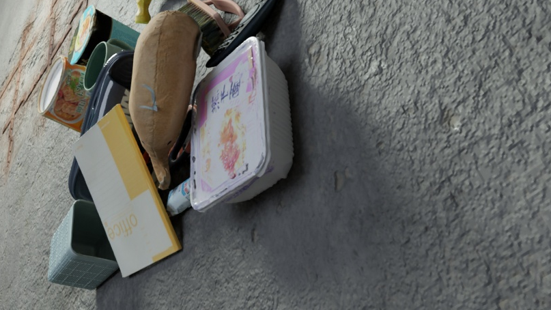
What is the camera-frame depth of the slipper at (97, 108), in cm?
94.5
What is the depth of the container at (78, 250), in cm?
93.8
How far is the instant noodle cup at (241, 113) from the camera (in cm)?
69.7
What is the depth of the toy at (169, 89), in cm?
77.0
